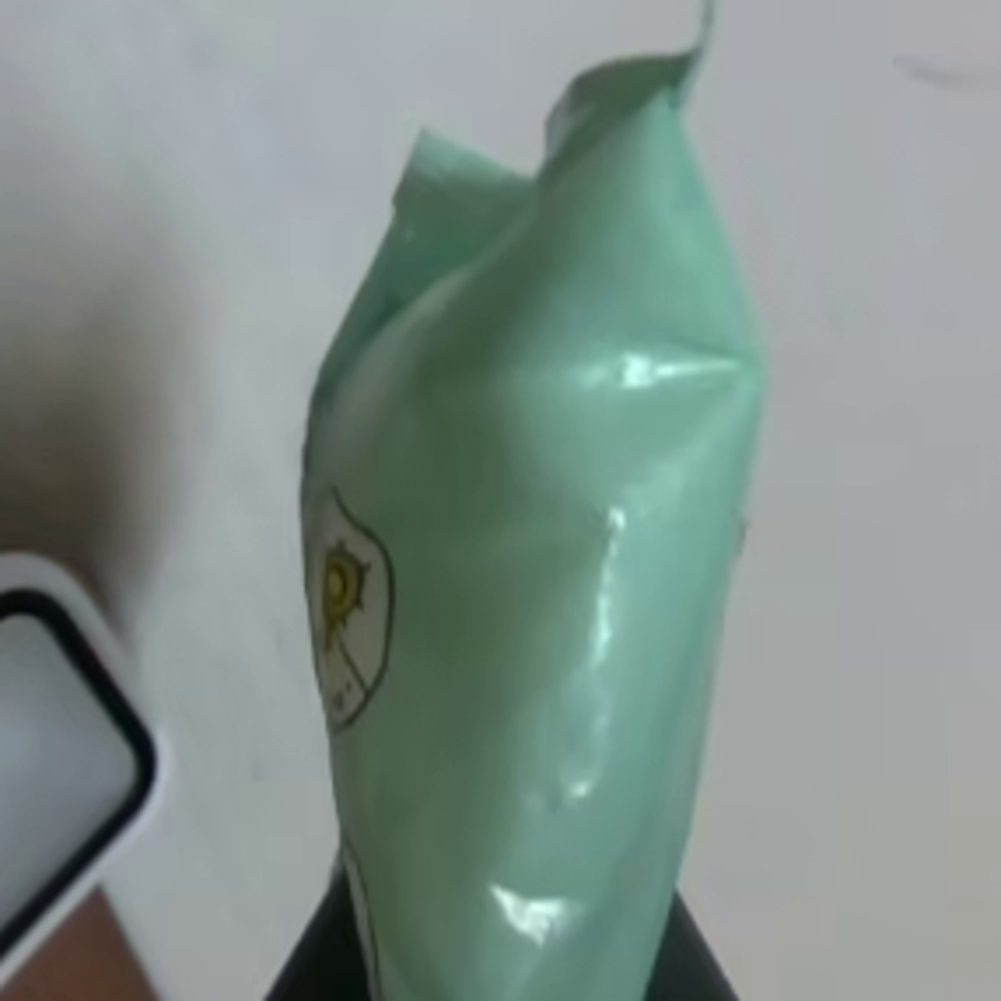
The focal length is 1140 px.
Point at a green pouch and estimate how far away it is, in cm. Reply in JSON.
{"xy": [544, 372], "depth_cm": 6.1}
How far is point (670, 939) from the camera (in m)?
0.070
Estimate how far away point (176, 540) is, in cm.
32.5
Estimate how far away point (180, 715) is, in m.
0.355
